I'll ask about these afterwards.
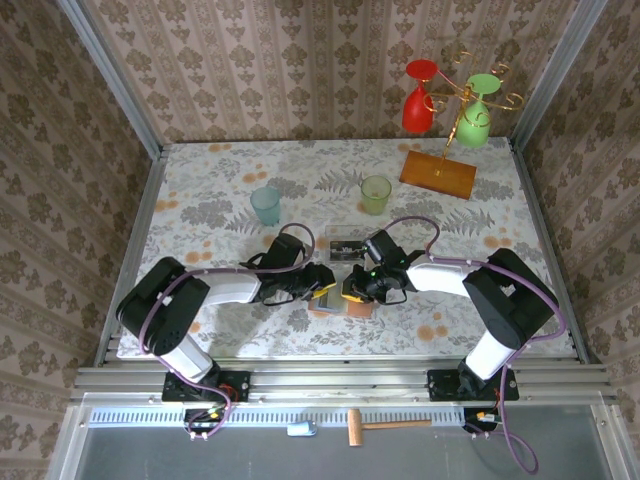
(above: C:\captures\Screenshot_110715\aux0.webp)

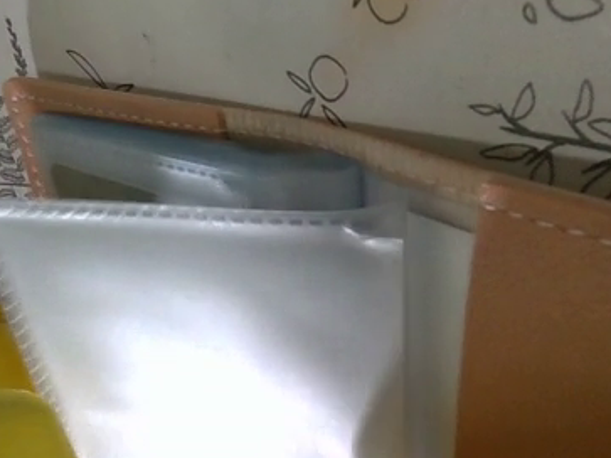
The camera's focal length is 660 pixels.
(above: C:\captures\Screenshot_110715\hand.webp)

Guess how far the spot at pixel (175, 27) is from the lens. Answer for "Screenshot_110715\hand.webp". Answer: approximately 9.8cm
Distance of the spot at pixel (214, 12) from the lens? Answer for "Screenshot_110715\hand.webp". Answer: approximately 9.1cm
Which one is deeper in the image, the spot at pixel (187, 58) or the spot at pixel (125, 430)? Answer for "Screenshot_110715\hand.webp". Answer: the spot at pixel (125, 430)
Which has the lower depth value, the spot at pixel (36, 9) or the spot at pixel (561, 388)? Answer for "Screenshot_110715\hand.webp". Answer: the spot at pixel (561, 388)
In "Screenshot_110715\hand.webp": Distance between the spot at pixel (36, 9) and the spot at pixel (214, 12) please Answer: approximately 4.7cm
